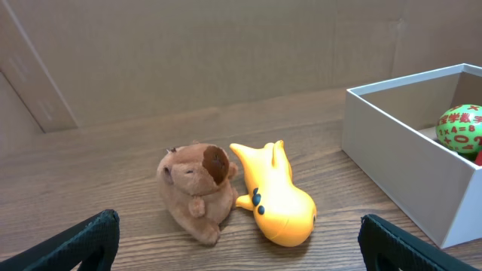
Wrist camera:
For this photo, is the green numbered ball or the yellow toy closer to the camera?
When the green numbered ball and the yellow toy are compared by distance to the camera, the closer is the yellow toy.

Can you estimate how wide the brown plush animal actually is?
The true width of the brown plush animal is 10.0 centimetres.

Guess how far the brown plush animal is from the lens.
From the viewpoint of this photo, the brown plush animal is 24.6 centimetres away.

